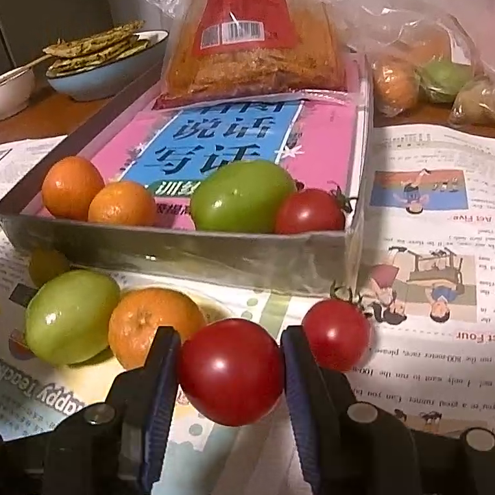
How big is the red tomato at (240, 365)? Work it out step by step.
True size ≈ 3.0 cm
Opposite edges: (190, 402), (275, 341)
Size in the image = √((275 − 190)² + (402 − 341)²) = 105 px
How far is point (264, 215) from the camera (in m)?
0.178
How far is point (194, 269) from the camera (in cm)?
19.5
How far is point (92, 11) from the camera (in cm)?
118.6
